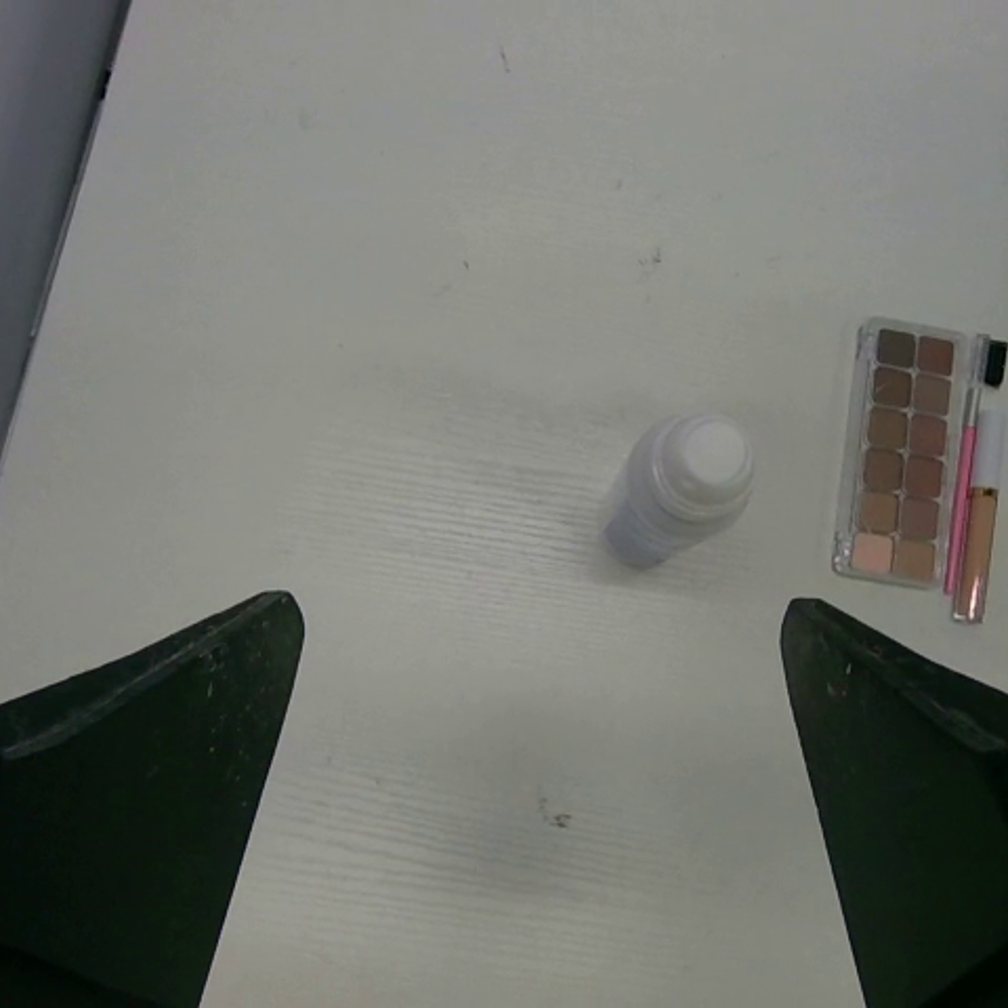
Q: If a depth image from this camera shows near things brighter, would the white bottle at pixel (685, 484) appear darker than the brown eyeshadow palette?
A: no
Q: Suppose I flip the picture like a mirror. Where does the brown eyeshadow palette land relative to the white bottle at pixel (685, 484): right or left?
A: left
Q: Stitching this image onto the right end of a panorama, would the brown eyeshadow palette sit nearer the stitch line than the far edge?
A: no
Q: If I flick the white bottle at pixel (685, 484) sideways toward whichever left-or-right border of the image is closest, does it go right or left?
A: right
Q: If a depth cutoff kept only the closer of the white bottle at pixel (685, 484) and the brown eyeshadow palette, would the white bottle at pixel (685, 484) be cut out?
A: no
